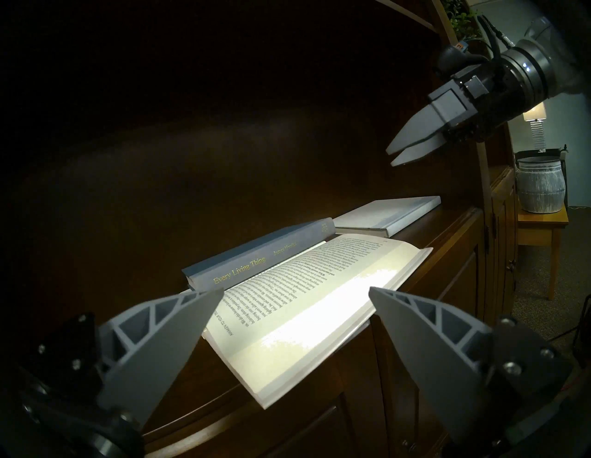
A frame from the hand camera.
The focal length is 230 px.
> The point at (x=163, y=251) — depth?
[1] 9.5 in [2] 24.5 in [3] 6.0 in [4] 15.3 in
[4] 15.3 in
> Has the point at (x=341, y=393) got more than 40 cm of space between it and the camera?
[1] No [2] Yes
[1] No
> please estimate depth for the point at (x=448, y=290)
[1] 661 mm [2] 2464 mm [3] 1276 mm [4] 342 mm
[4] 342 mm
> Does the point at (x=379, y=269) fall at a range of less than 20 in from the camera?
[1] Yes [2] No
[1] Yes
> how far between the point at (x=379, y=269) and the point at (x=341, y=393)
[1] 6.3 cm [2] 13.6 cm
[2] 13.6 cm
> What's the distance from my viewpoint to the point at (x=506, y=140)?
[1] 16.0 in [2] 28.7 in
[2] 28.7 in
